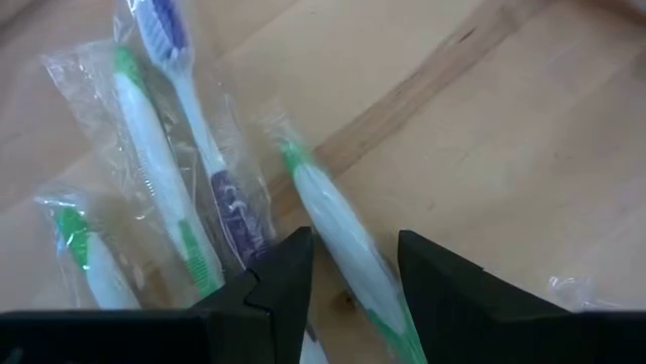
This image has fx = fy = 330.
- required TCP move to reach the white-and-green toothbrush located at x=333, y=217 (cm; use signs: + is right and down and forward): (-0.8, -1.1, -0.5)
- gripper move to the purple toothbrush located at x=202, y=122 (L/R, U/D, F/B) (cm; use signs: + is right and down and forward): (-4.8, -3.9, 0.4)
